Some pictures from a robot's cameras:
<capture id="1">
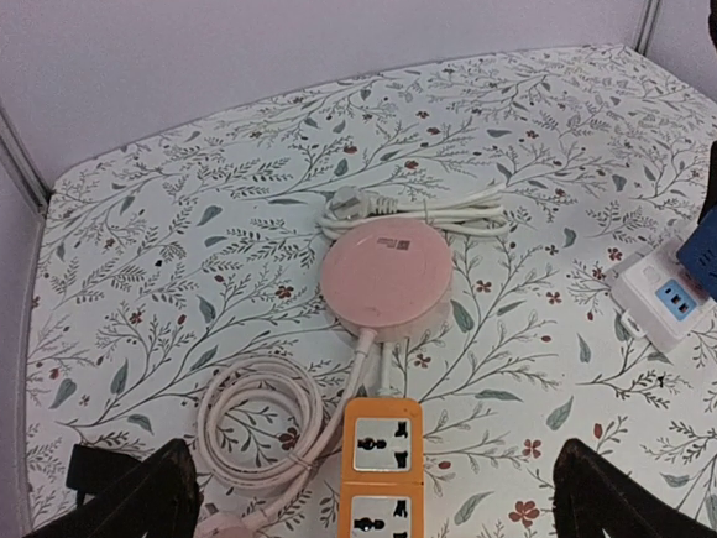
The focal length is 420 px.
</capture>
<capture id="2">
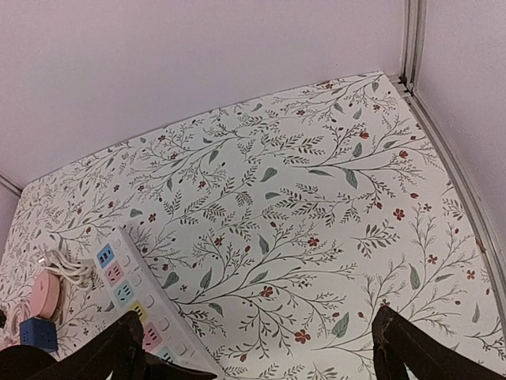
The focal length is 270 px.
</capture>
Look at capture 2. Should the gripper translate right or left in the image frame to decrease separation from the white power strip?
Left.

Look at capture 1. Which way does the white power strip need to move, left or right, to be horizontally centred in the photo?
Left.

